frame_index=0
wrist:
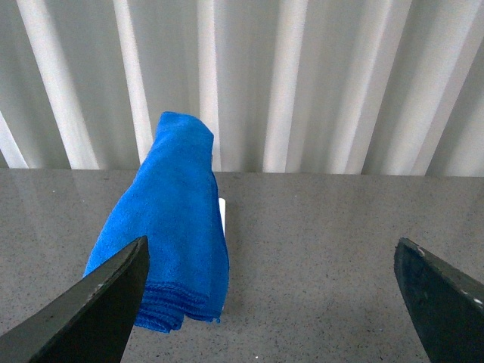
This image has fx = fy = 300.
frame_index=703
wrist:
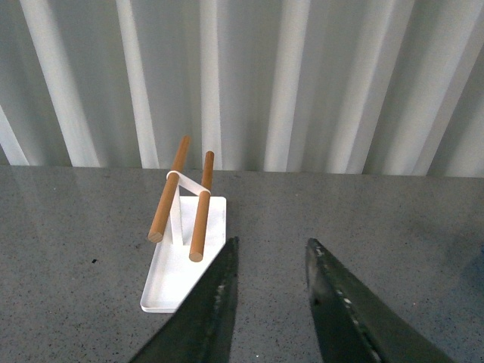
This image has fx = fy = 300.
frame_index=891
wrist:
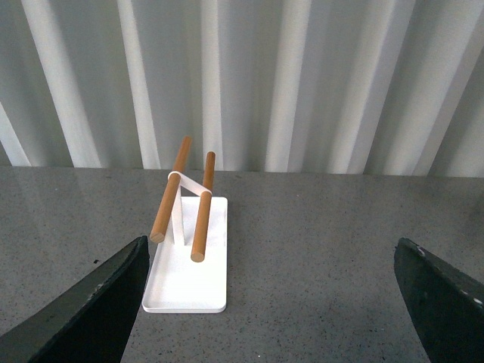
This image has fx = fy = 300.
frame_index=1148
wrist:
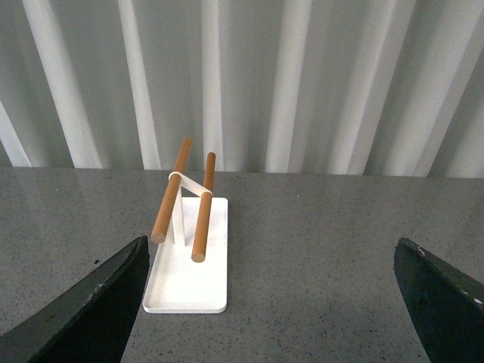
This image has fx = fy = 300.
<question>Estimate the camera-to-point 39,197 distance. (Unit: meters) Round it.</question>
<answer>Approximately 0.59 meters.</answer>
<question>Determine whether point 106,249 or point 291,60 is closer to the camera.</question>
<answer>That's point 106,249.</answer>
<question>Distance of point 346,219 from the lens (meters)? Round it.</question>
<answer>Approximately 0.57 meters.</answer>
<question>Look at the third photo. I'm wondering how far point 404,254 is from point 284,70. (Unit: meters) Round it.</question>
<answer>It comes to 0.54 meters.</answer>
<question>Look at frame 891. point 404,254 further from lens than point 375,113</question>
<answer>No</answer>
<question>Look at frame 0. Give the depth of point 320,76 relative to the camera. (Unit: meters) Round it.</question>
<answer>That's 0.61 meters.</answer>
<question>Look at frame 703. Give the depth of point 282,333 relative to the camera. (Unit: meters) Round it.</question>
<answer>0.36 meters from the camera.</answer>
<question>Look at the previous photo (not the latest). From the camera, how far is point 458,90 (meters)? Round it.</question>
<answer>I'd say 0.62 meters.</answer>
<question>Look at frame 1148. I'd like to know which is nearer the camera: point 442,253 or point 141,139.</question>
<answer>I'd say point 442,253.</answer>
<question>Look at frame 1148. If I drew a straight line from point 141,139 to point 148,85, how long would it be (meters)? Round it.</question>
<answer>~0.13 meters</answer>
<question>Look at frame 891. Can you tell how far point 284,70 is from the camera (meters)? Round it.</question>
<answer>Looks like 0.58 meters.</answer>
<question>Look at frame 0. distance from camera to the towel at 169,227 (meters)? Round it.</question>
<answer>The towel at 169,227 sits about 0.27 meters away.</answer>
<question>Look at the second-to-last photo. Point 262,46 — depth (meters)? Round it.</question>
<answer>Maybe 0.58 meters.</answer>
